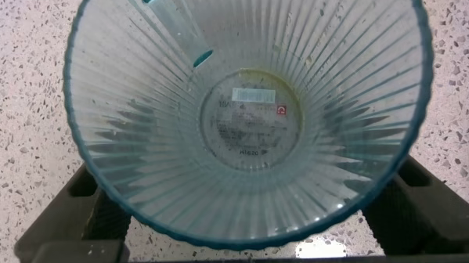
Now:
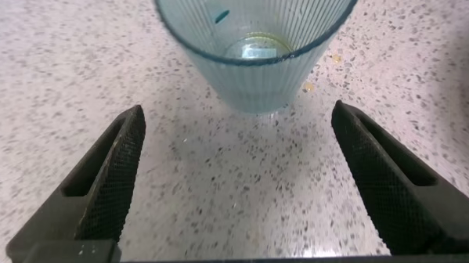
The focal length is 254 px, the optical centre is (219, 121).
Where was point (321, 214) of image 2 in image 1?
out of view
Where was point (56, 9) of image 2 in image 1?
[7, 26]
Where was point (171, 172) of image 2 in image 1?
[144, 242]
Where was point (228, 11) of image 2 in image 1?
[211, 51]
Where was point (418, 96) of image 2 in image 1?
[458, 159]
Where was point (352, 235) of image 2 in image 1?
out of view
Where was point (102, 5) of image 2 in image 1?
[61, 22]
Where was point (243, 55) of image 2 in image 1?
[234, 98]
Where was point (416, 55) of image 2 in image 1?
[458, 102]
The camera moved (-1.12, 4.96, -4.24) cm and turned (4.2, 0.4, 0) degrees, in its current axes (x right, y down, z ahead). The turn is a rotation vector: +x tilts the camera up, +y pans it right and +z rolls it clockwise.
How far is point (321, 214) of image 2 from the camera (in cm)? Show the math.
Match in image 1: out of view, so can't triangulate
Estimated depth: about 17.5 cm
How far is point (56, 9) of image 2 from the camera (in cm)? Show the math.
Match in image 1: (7, 26)
Lens distortion: small
Without the rotation = (7, 26) rotated by (-4.2, -0.4, 0) degrees = (9, 46)
Disparity in x = 9 - 56 = -47 px
Pixels from centre = 9 - 219 = -210 px
Depth = (focal length * move right - pixels from centre * move ahead) / disparity = (254 * (-1.12) - (-210) * (-4.24)) / (-47) = (-284.48 - 890.4) / (-47) = -1174.88 / (-47) = 25.0 cm
